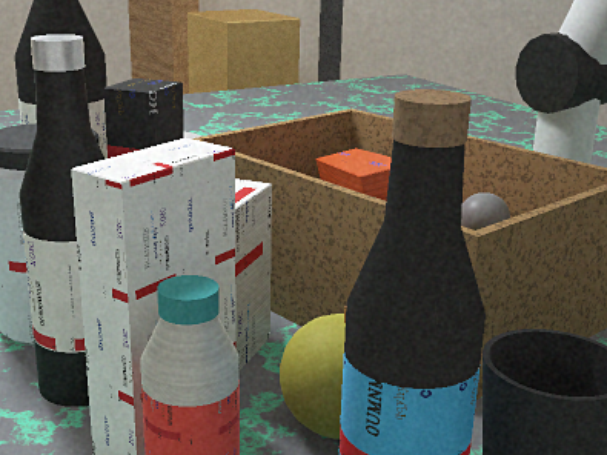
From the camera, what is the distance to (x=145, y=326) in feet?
1.444

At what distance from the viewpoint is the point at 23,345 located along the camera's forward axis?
0.611m

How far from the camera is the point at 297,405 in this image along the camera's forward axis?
0.490 meters

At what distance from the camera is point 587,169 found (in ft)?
2.166

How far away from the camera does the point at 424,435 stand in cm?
35.8

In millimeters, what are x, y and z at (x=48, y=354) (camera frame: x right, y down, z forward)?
(-163, 81, 526)

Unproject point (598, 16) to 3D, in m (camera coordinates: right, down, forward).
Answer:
(0.281, -0.201, 0.823)

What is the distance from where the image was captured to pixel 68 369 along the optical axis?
1.724ft

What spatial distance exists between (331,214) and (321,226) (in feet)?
0.049

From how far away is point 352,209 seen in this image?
0.582m

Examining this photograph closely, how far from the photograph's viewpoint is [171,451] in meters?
0.411

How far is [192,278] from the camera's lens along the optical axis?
416 millimetres

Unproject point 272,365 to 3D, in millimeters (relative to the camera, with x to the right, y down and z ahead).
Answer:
(-22, 98, 595)
